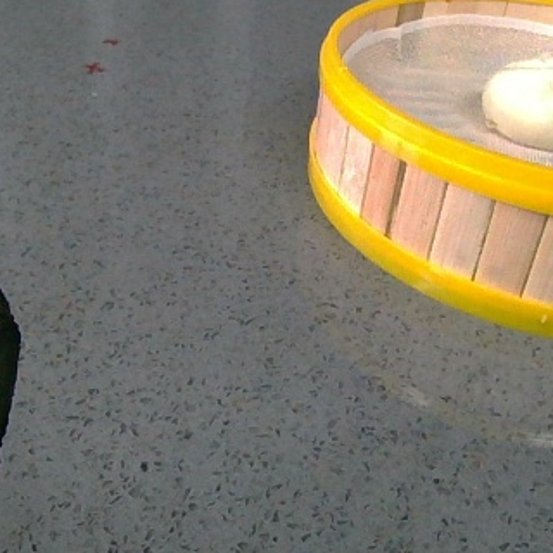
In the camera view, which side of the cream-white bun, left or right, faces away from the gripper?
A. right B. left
A. right
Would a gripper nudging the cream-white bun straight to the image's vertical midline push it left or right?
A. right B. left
B. left
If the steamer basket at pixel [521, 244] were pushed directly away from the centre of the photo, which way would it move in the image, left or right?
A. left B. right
B. right
